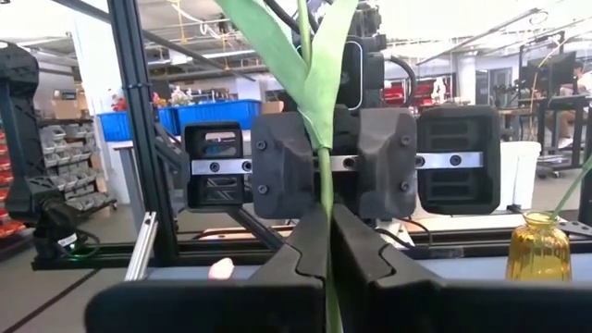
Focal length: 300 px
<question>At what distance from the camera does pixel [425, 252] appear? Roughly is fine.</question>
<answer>It's roughly 49 cm from the lens.</answer>
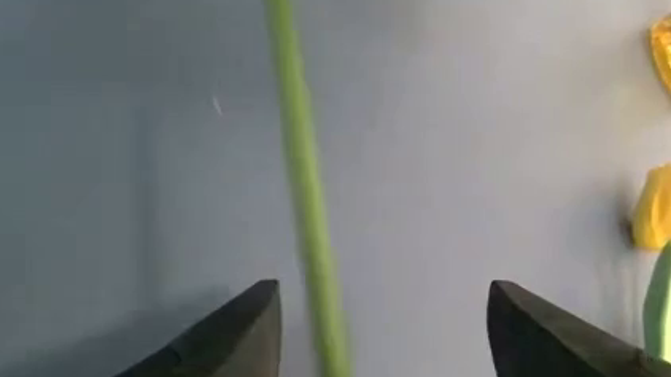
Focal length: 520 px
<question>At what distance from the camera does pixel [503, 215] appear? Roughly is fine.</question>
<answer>It's roughly 19 cm from the lens.</answer>
